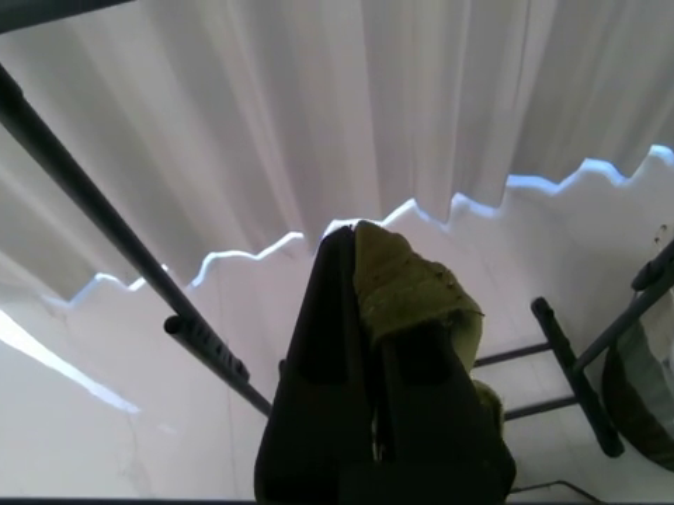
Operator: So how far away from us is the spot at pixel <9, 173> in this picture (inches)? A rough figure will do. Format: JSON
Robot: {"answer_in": 40}
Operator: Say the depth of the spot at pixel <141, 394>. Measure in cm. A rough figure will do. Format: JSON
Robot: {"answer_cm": 125}
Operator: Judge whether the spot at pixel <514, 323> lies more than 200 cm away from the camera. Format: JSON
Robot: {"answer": false}
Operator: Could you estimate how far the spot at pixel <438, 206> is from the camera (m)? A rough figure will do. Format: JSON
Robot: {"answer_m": 1.41}
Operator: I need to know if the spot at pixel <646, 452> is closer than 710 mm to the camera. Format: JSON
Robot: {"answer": false}
